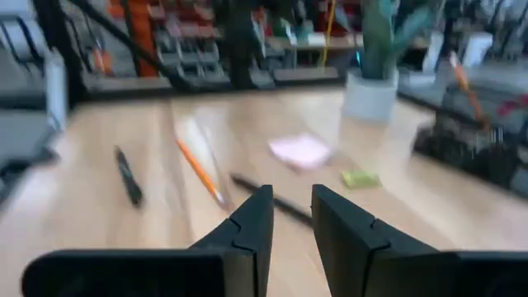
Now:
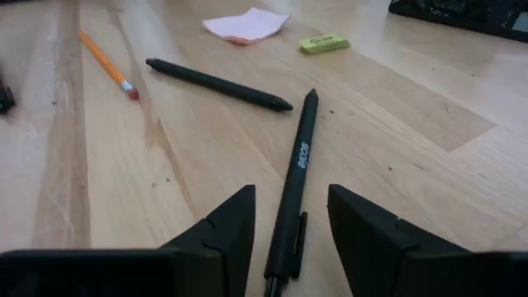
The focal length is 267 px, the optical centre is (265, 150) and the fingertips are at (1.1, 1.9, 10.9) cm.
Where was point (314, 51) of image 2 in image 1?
[352, 186]
